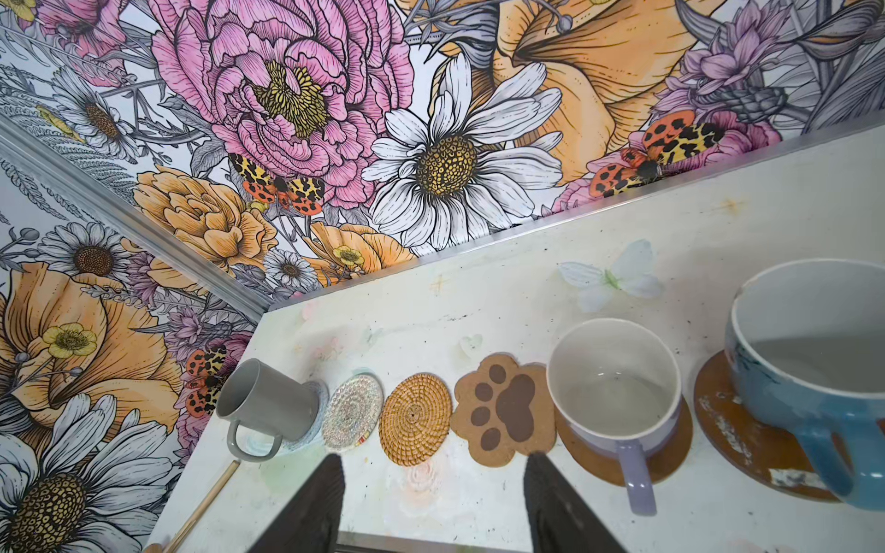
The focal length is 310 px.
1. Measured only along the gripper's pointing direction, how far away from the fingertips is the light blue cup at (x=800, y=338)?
12.2 centimetres or so.
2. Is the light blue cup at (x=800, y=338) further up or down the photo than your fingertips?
In the photo, the light blue cup at (x=800, y=338) appears further up.
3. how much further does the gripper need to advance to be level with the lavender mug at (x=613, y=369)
Close to 16.9 centimetres.
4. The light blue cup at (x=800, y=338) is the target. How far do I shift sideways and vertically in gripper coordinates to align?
Shift 26.7 centimetres right and 4.0 centimetres down.
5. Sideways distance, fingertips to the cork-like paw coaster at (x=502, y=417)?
Approximately 7.9 centimetres right.
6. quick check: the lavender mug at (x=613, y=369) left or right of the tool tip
Easy: right.
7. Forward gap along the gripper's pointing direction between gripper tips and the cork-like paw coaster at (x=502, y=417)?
The cork-like paw coaster at (x=502, y=417): 18.4 centimetres.
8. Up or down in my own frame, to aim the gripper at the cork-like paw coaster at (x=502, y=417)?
Shift down.
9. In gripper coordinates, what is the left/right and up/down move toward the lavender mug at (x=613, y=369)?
Move the gripper 17.4 centimetres right and 10.6 centimetres down.
